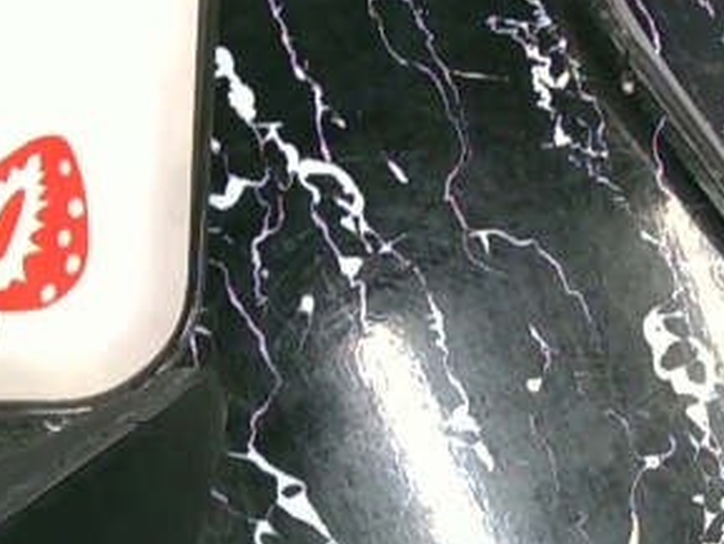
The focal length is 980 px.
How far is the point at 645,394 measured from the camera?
0.374 meters

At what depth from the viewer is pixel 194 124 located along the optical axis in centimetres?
34.5

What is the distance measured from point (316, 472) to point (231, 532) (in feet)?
0.114

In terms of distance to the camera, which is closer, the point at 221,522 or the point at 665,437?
the point at 221,522

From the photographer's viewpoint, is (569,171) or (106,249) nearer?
(106,249)

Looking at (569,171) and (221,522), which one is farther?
(569,171)

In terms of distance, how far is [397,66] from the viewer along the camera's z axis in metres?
0.371

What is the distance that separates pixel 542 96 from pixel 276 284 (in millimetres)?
126

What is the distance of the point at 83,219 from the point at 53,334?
0.039m

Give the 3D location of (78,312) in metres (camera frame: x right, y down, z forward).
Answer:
(-0.092, 0.013, 0.340)

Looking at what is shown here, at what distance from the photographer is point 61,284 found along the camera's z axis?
34.1 centimetres

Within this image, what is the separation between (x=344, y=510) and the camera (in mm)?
353

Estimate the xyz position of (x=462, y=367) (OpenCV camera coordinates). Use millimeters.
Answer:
(38, 36, 364)

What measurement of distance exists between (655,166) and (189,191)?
181mm

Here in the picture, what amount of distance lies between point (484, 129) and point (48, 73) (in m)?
0.154

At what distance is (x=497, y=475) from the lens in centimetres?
36.2

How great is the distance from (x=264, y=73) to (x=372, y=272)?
0.267ft

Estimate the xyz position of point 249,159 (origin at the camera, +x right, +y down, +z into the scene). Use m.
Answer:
(-0.039, -0.040, 0.359)

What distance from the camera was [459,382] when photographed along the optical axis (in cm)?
36.3

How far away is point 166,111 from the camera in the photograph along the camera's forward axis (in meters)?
0.349

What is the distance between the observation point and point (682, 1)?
0.393 meters
